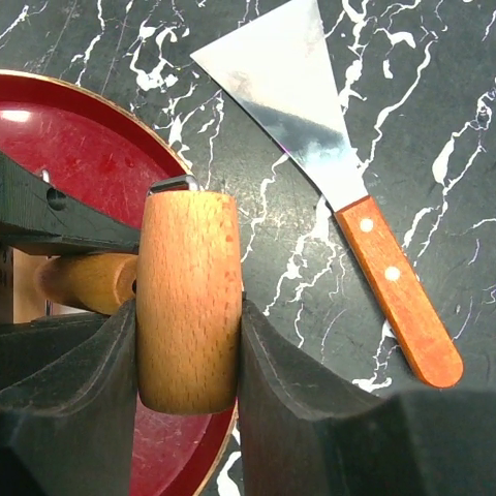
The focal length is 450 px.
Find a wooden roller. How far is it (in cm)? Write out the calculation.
Position in the image: (188, 295)
Opposite edges: (189, 191), (189, 413)
Span in pixels = 413 − 191 = 222 px
Physical span ≈ 5.9 cm
Depth = focal length × physical span ÷ span in pixels = 450 × 5.9 ÷ 222 = 12.0 cm
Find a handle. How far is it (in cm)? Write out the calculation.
Position in the image: (432, 355)
Opposite edges: (380, 306), (421, 284)
Span in pixels = √((421 − 380)² + (306 − 284)²) = 47 px
Physical span ≈ 2.5 cm
Depth = focal length × physical span ÷ span in pixels = 450 × 2.5 ÷ 47 = 23.9 cm
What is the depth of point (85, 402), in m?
0.068
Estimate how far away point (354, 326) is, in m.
0.266
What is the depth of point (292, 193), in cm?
26.8
